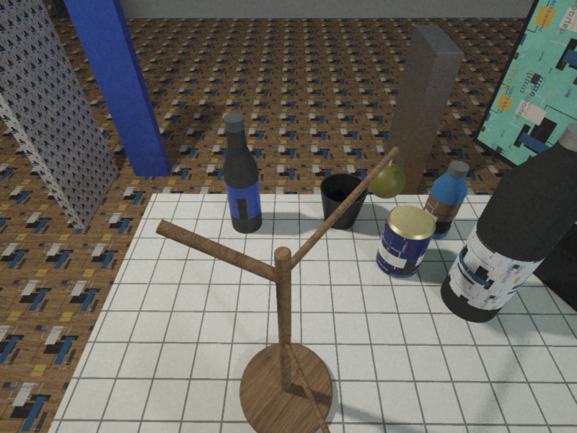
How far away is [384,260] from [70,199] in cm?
163.6

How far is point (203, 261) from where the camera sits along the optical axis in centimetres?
61.4

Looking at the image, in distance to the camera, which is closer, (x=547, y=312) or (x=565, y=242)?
(x=547, y=312)

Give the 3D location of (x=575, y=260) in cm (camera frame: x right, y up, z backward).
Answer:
(50.5, -7.7, -60.0)

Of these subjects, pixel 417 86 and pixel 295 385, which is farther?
pixel 417 86

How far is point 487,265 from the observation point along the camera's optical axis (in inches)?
17.64

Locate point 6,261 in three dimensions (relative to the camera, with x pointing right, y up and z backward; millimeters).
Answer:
(-1351, -216, -1630)

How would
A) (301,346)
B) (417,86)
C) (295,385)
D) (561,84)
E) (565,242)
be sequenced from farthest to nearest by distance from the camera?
(417,86)
(565,242)
(561,84)
(301,346)
(295,385)

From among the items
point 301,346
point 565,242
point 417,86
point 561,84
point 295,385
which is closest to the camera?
point 295,385

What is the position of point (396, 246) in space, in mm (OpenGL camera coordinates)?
(169, -47, -534)

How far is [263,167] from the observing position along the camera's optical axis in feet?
7.025

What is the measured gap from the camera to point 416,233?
512 millimetres

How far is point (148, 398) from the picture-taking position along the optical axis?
17.86 inches

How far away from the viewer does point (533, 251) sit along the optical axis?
1.326ft

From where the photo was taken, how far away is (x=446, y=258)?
24.25 inches

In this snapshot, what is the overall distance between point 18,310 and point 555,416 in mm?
1805

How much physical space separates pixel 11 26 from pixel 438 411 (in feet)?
5.935

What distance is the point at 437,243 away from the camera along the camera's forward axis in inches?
25.25

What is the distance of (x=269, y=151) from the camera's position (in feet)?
7.444

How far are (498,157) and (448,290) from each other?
1.045 ft

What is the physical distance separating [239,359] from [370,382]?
186 millimetres

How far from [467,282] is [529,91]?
14.21 inches
